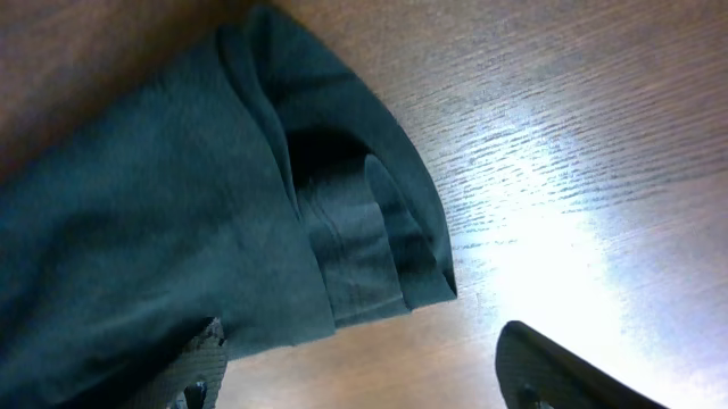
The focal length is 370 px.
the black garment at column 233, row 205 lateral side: left
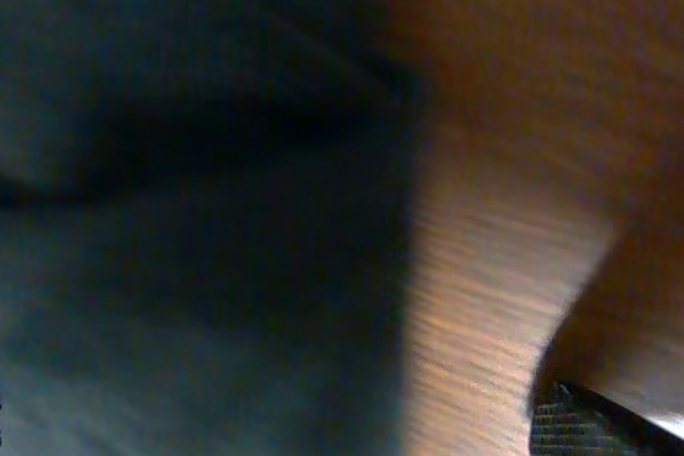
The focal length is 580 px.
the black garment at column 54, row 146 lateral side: left
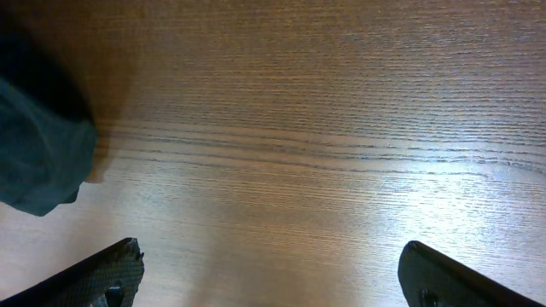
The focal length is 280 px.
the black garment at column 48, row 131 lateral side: left
